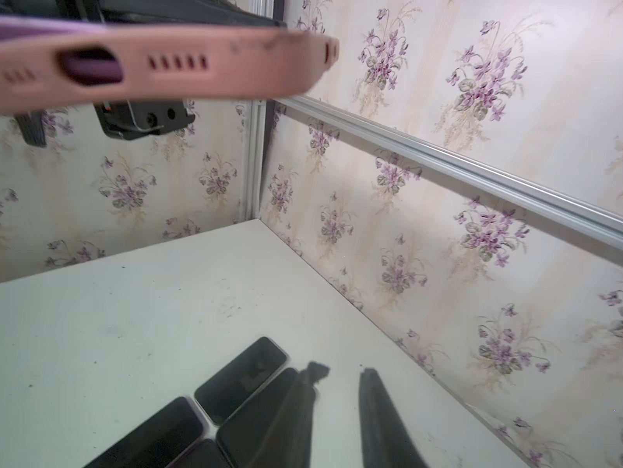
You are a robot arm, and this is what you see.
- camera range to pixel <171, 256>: 69 cm
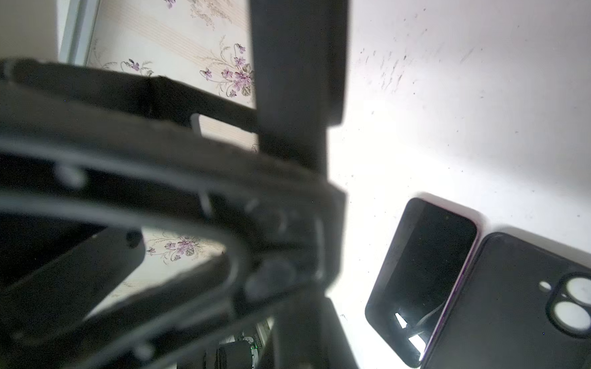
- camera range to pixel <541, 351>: 15 cm
